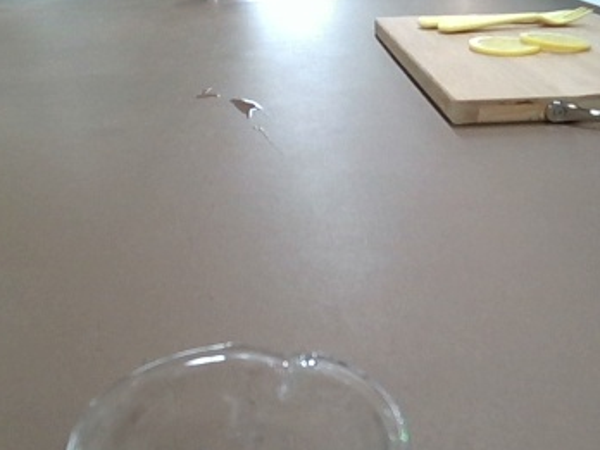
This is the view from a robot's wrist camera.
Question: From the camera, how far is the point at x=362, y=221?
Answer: around 0.303 m

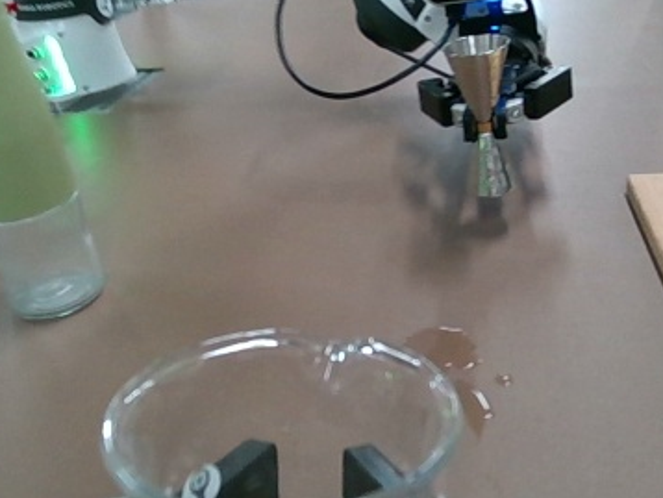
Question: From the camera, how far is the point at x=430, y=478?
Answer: around 0.138 m

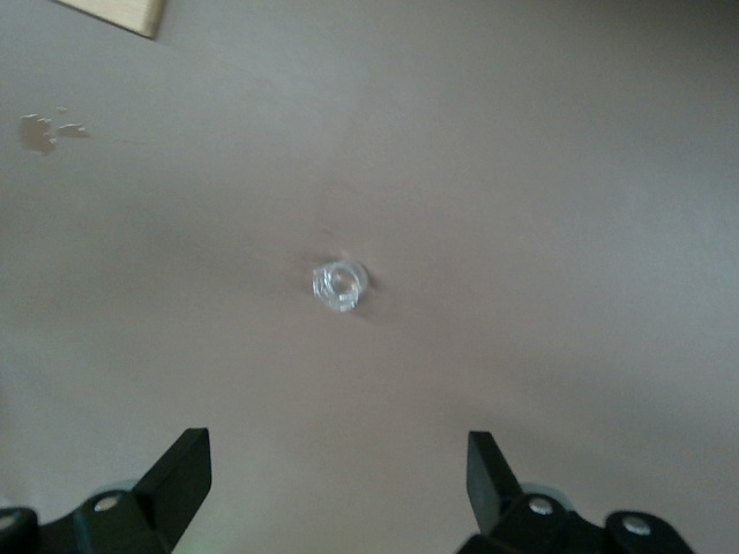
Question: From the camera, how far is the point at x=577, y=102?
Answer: around 0.437 m

